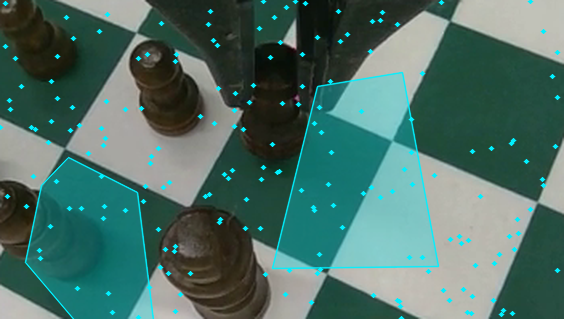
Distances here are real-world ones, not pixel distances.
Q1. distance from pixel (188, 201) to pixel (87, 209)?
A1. 26 millimeters

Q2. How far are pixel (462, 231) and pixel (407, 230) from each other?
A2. 13 millimeters

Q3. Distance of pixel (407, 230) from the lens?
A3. 166 millimeters

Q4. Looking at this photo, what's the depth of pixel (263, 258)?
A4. 166 millimeters

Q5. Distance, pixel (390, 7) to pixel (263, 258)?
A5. 88 millimeters

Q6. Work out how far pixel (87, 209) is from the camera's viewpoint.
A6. 172 millimeters

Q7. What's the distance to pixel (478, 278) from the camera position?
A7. 162 millimeters

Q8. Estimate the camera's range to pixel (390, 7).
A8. 91 millimeters

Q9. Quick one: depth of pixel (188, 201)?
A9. 171 millimeters

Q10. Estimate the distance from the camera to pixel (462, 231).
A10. 165 millimeters

